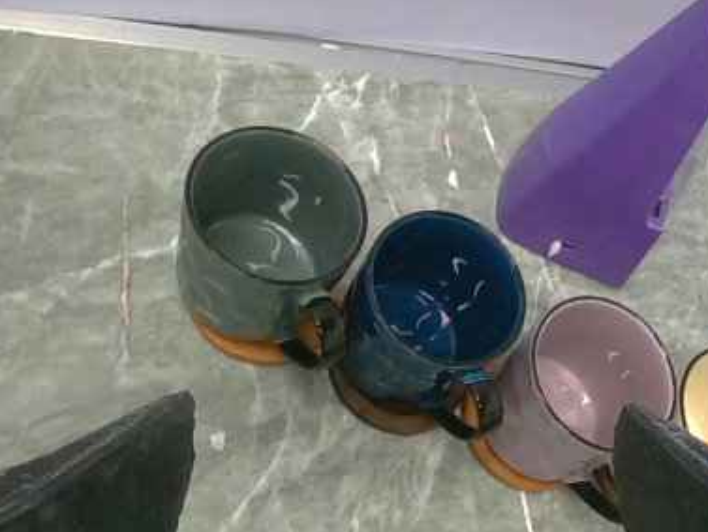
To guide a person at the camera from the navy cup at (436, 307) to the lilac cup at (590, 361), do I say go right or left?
right
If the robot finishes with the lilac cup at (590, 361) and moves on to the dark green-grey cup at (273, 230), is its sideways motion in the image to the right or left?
left
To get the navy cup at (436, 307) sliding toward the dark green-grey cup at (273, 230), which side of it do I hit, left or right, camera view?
right
